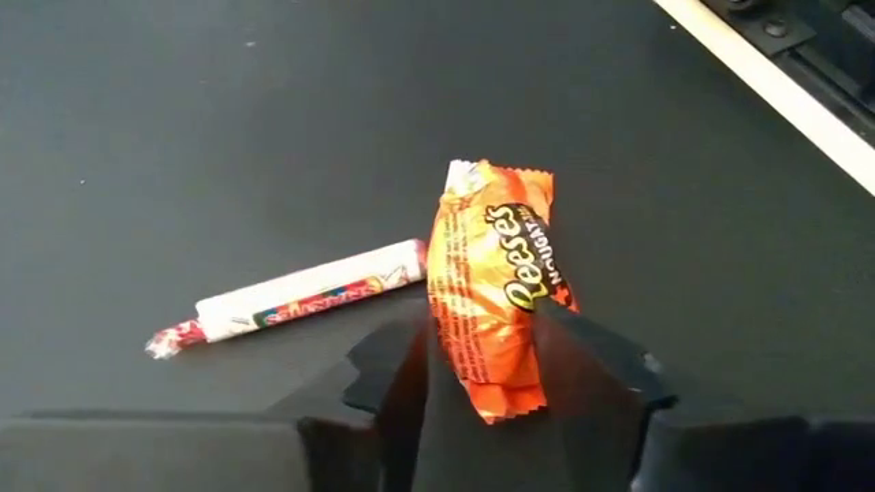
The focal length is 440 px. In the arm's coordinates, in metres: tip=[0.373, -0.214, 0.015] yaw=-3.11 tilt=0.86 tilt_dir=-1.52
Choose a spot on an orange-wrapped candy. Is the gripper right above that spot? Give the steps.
Orange-wrapped candy: at (491, 279)
Going straight down, the gripper lands at: (482, 327)
Gap right in the picture ≈ 0.002 m
Gap up in the picture ≈ 0.011 m
Picture right, in the arm's axes = (cos(yaw), sin(yaw)) = (cos(-3.11), sin(-3.11)) = (-1.000, -0.032)
Picture up, in the arm's axes = (-sin(yaw), cos(yaw)) = (0.032, -1.000)
Move = gap right * picture right + gap up * picture up = 0.002 * (-1.000, -0.032) + 0.011 * (0.032, -1.000) = (-0.002, -0.011) m
Goal = tip + move = (0.373, -0.214) + (-0.002, -0.011) = (0.371, -0.225) m
Distance to move = sqrt((-0.002)^2 + (-0.011)^2) = 0.011 m
Lined up (within 0.02 m)? 0.011 < 0.02, so yes
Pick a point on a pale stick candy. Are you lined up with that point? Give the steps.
Pale stick candy: at (308, 299)
Going straight down, the gripper lands at: (482, 327)
Gap right in the picture ≈ -0.049 m
Gap up in the picture ≈ 0.013 m
Picture right, in the arm's axes = (cos(yaw), sin(yaw)) = (cos(-3.11), sin(-3.11)) = (-1.000, -0.032)
Picture up, in the arm's axes = (-sin(yaw), cos(yaw)) = (0.032, -1.000)
Move = gap right * picture right + gap up * picture up = -0.049 * (-1.000, -0.032) + 0.013 * (0.032, -1.000) = (0.049, -0.011) m
Goal = tip + move = (0.373, -0.214) + (0.049, -0.011) = (0.422, -0.225) m
Distance to move = sqrt(0.049^2 + (-0.011)^2) = 0.050 m
Lined up (within 0.02 m)? 0.050 >= 0.02, so no
